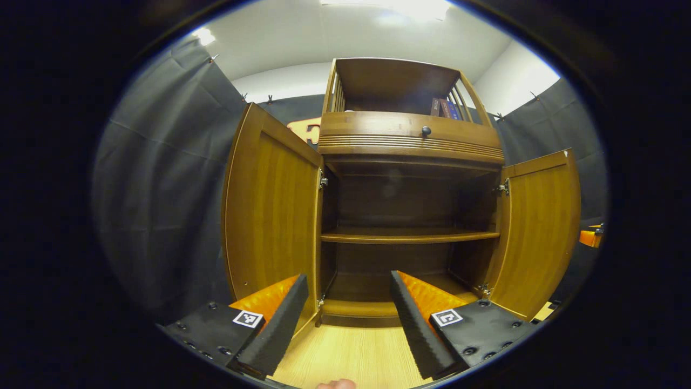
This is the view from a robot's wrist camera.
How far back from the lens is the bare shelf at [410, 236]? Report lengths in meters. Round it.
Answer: ~0.43 metres
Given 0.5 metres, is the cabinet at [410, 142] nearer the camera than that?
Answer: Yes
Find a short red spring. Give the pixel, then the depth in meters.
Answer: Not in frame
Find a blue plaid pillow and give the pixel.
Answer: Not visible
